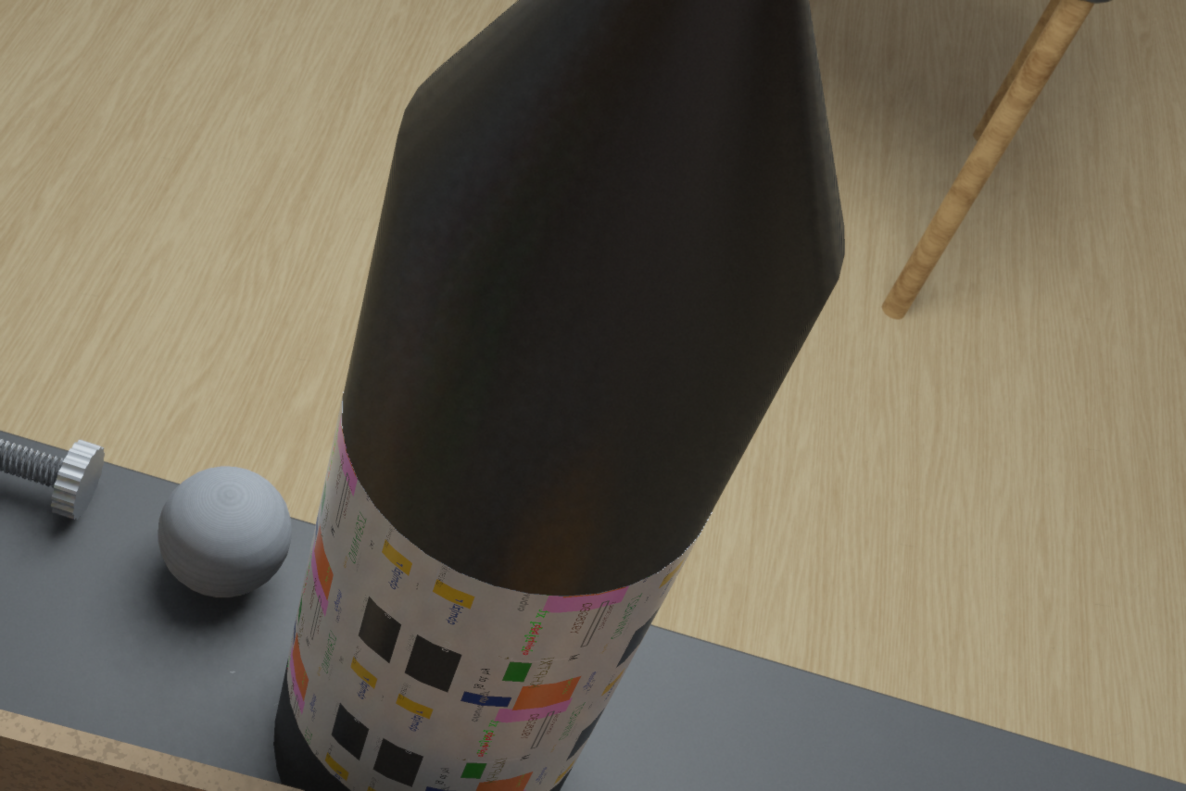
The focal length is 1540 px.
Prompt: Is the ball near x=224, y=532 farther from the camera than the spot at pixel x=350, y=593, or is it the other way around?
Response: The ball near x=224, y=532

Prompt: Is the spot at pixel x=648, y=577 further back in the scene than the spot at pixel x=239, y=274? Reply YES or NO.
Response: NO

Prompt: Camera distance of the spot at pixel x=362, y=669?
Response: Around 36.5 cm

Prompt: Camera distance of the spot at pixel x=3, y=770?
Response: Around 36.9 cm

